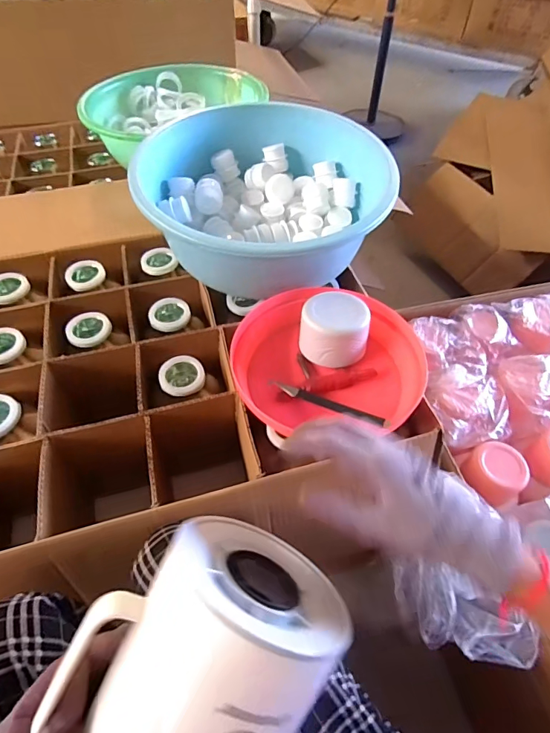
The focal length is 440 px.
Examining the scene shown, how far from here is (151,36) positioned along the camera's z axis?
1055 millimetres

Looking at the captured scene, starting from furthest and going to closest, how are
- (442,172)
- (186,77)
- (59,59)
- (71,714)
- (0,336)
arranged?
(442,172) → (59,59) → (186,77) → (0,336) → (71,714)

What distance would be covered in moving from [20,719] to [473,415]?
0.67 meters

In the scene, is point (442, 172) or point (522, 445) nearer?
point (522, 445)

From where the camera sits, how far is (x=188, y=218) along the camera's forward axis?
649 millimetres

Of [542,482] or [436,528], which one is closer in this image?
[436,528]

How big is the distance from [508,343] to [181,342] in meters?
0.61

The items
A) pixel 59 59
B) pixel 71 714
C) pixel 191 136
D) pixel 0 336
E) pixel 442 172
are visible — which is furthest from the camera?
pixel 442 172

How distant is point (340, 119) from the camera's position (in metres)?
0.67

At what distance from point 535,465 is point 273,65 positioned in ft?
4.52

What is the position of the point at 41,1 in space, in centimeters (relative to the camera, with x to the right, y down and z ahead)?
(-51.8, -81.0, 96.8)

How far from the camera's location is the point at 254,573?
0.973 ft

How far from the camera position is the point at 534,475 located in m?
0.73

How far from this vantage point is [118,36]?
1.05 m

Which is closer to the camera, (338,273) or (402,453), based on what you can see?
(402,453)

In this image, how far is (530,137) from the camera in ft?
4.33

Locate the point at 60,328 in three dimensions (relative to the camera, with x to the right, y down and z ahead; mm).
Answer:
(-297, -53, 604)

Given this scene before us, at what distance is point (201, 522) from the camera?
31.9cm

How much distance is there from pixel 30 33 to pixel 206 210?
76.1 cm

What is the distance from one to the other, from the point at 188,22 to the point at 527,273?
40.96 inches

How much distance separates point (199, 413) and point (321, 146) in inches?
19.09

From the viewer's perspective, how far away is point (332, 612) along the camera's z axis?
11.87 inches

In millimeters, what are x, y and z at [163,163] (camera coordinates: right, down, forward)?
(-171, -311, 666)
